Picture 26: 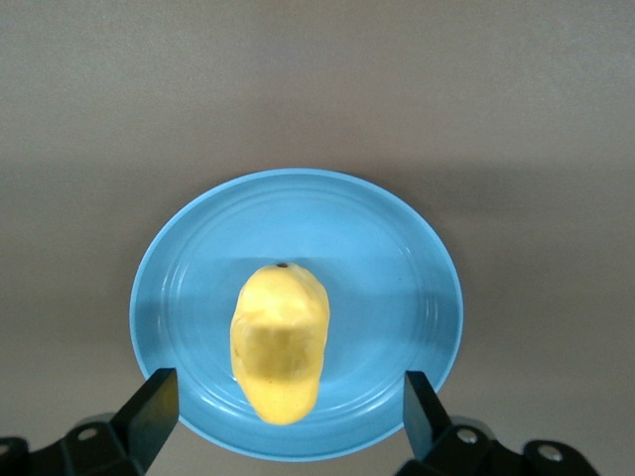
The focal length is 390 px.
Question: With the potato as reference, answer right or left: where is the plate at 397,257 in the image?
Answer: Right.

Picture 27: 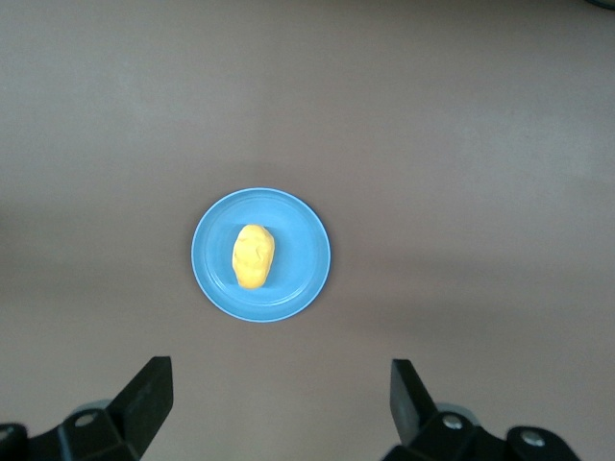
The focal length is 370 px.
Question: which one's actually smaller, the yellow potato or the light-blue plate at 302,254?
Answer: The yellow potato.

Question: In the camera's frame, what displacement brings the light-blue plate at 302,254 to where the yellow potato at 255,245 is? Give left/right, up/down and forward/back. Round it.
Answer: Left: 0.06 m, up: 0.02 m and back: 0.05 m.

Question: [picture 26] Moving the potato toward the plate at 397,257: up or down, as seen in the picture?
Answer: Up.

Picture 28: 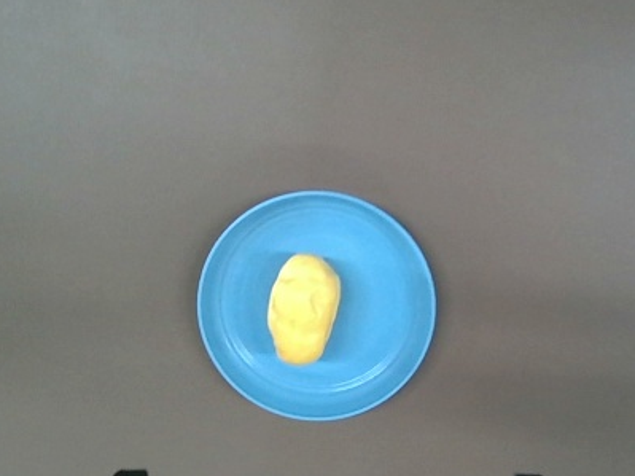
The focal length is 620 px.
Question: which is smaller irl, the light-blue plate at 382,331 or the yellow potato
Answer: The yellow potato.

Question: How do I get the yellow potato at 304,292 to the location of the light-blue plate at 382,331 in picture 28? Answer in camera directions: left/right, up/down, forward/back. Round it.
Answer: Right: 0.06 m, down: 0.04 m and forward: 0.06 m.

